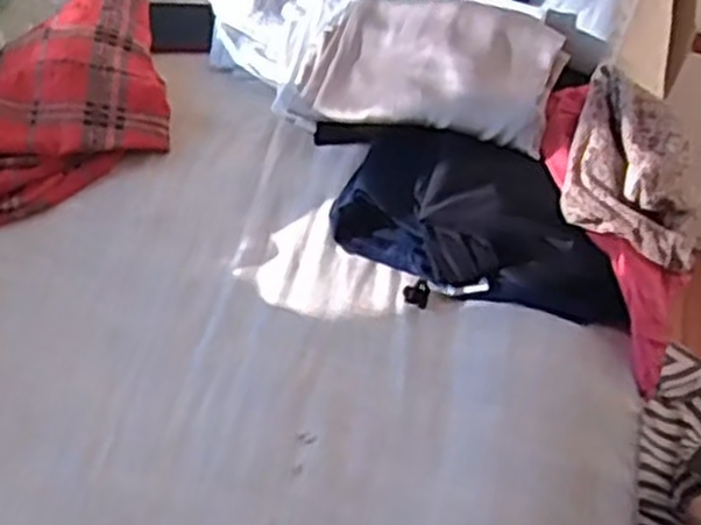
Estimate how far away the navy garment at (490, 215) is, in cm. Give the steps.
Endpoints: (319, 124), (626, 330)
Real size ≈ 37.2 cm
Apparent size = √((626 - 319)² + (330 - 124)²) = 370 px
Focal length ≈ 910 px
Distance from the camera = focal length × real size / apparent size = 910 × 37.2 / 370 = 91.5 cm
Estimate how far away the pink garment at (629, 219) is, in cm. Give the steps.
Endpoints: (548, 98), (662, 367)
Real size ≈ 29.4 cm
Apparent size = √((662 - 548)² + (367 - 98)²) = 292 px
Distance from the camera = focal length × real size / apparent size = 910 × 29.4 / 292 = 91.6 cm
